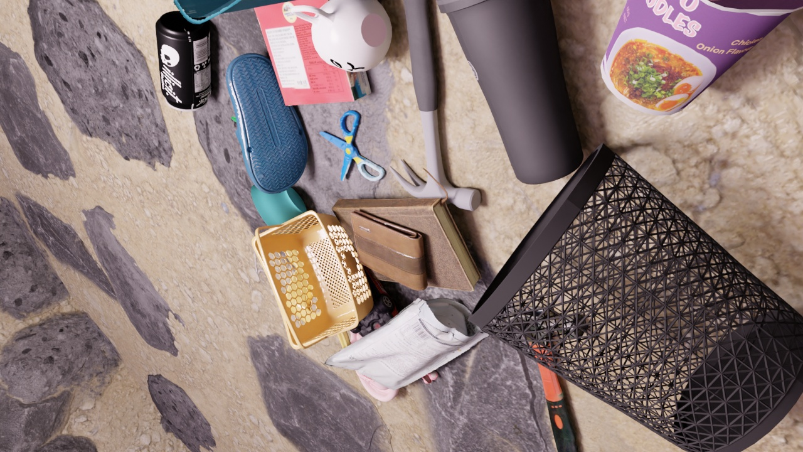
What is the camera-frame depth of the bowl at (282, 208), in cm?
97.3
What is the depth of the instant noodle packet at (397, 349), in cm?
92.6
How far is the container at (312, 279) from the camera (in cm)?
86.1
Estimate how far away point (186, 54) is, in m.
0.904
